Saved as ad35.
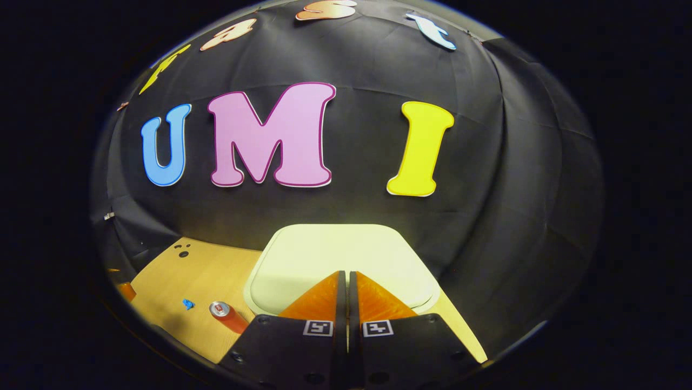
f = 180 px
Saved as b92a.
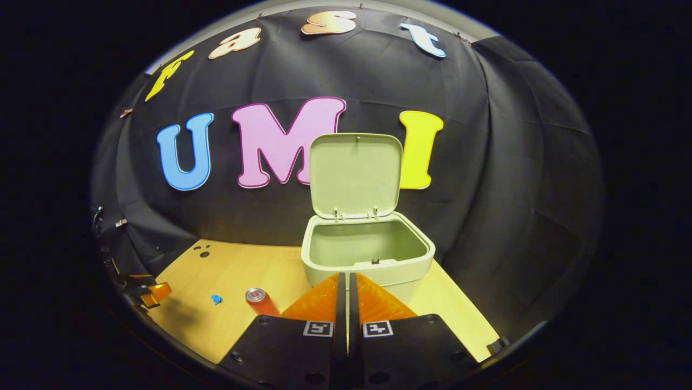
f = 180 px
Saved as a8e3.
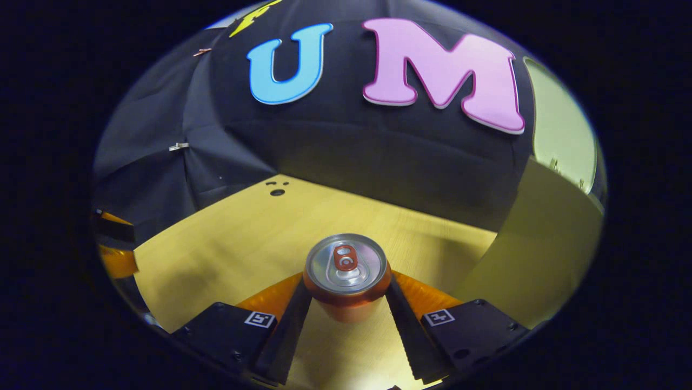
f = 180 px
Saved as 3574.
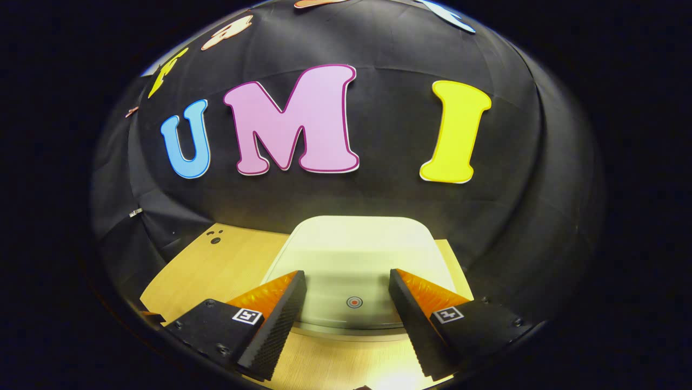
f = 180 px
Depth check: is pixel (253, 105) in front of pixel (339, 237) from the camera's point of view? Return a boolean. False
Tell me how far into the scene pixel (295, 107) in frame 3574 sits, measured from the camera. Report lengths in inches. It's about 12.8 inches away.
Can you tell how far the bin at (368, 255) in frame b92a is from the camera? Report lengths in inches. It's roughly 16.8 inches from the lens.
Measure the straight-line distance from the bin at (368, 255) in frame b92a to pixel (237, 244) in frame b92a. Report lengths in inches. 25.4 inches or so.
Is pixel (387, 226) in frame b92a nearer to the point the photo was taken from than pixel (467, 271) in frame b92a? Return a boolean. True
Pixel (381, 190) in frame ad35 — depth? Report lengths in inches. Around 18.0 inches.
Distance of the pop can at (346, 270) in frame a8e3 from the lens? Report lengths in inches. It's about 3.7 inches away.
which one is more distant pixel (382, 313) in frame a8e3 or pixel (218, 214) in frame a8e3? My answer is pixel (218, 214) in frame a8e3.
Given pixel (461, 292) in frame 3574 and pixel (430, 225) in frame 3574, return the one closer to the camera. Should be pixel (461, 292) in frame 3574.
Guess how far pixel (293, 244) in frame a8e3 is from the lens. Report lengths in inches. 14.5 inches, roughly.
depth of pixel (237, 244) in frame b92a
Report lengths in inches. Roughly 27.2 inches.
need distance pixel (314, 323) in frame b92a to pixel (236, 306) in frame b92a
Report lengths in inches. Around 20.1 inches.
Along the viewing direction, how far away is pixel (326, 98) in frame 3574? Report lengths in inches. I'd estimate 12.2 inches.
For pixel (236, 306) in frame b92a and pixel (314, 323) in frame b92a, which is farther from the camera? It's pixel (236, 306) in frame b92a.
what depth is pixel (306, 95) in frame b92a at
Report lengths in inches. 15.9 inches from the camera.
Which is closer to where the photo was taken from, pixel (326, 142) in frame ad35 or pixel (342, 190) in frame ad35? Should be pixel (326, 142) in frame ad35.
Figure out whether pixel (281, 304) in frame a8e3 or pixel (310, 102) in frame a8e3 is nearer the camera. Pixel (281, 304) in frame a8e3, by the look of it.
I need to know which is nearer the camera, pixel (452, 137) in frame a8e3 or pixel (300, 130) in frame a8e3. Pixel (452, 137) in frame a8e3 is the nearer one.
